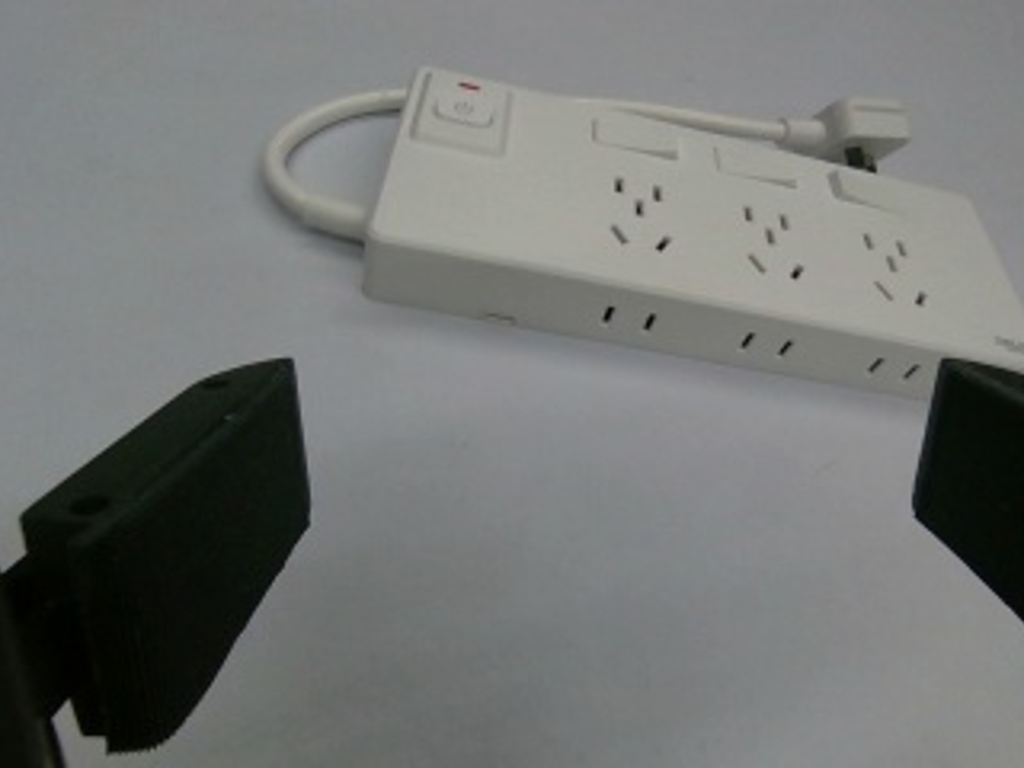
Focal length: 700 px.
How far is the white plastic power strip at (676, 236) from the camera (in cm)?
22.8
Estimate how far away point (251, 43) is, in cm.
25.6
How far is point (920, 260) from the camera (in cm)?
23.5
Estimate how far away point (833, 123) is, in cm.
26.9
